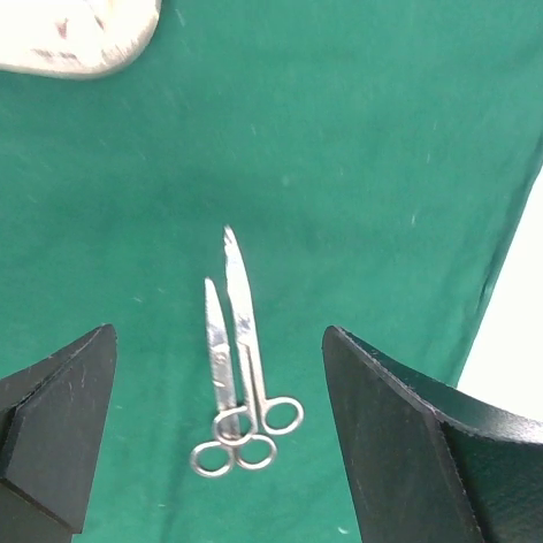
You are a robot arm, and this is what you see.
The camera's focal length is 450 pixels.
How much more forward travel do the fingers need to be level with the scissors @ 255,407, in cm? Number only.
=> 3.3
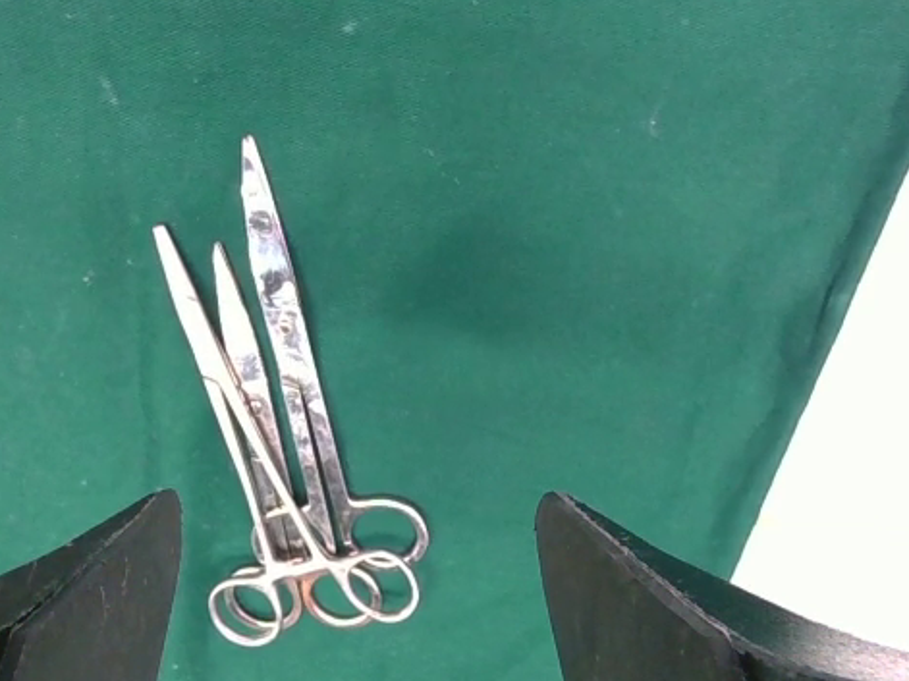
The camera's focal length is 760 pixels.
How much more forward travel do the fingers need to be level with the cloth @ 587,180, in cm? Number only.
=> 7.6
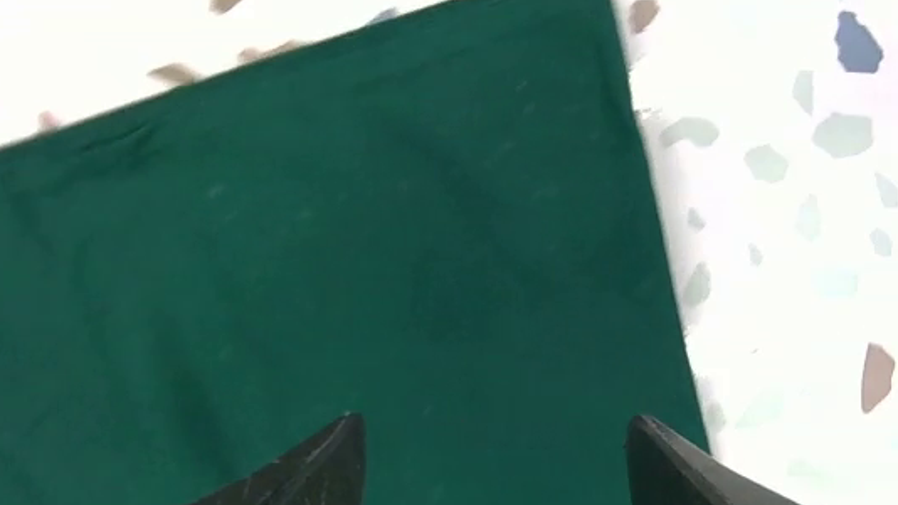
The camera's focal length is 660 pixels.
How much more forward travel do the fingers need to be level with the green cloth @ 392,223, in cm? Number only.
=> 10.5
